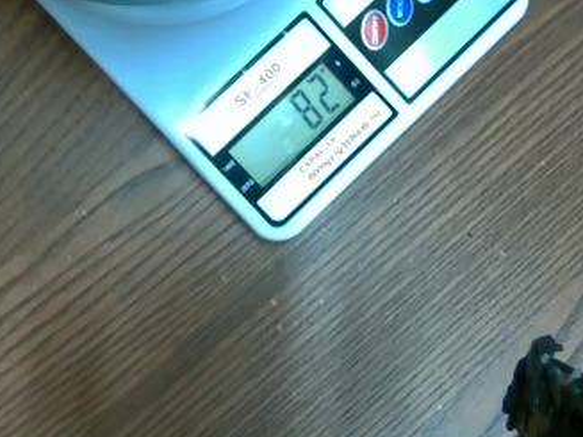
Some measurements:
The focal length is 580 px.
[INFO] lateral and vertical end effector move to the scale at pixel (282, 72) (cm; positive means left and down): -1.4, -1.0
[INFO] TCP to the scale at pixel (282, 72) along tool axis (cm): 15.1
